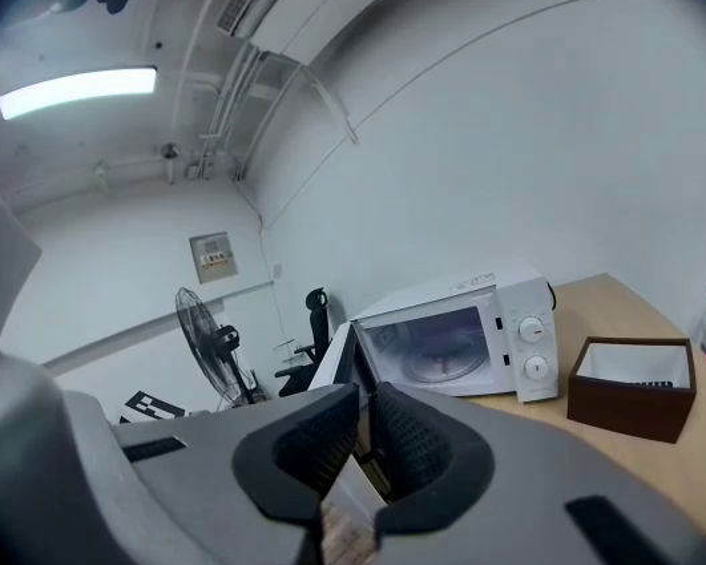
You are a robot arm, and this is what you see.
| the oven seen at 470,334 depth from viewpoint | 588 mm. |
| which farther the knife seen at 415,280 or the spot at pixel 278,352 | Knife not found. |
